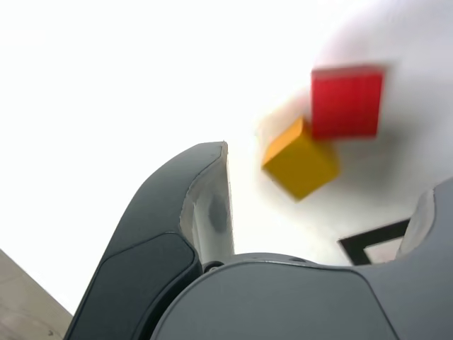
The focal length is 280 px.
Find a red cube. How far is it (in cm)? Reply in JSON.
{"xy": [345, 92], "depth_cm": 16.4}
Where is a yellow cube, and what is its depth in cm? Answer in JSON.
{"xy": [302, 163], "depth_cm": 19.5}
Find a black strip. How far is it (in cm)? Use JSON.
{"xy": [354, 244], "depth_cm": 26.3}
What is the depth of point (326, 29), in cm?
18.6
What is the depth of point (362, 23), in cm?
17.9
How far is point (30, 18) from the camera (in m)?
0.24
